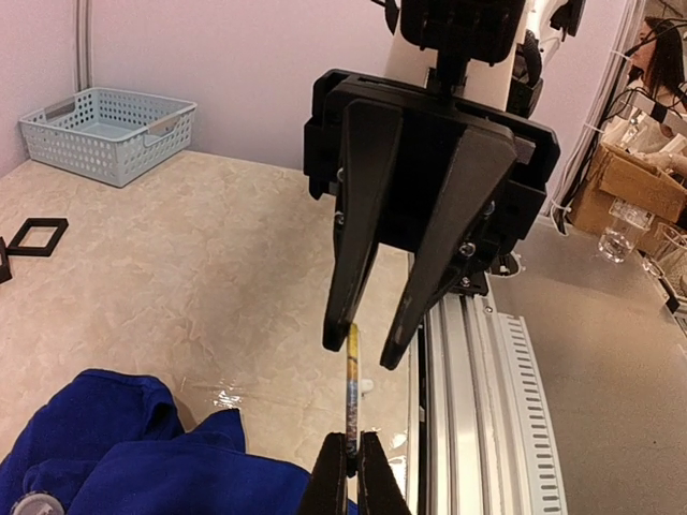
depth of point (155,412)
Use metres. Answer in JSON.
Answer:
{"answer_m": 0.225}
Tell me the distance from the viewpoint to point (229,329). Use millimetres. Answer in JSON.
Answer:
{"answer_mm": 344}
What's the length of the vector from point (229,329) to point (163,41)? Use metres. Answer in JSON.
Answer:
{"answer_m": 0.574}
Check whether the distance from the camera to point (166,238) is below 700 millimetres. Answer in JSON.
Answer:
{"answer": true}
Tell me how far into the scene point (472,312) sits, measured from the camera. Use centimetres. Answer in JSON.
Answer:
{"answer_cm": 41.8}
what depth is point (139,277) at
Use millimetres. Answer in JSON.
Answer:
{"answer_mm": 372}
